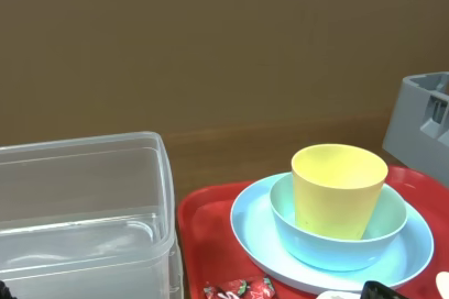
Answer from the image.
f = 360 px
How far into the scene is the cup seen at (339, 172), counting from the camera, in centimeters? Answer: 32.3
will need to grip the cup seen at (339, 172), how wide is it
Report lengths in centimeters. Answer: 6.7
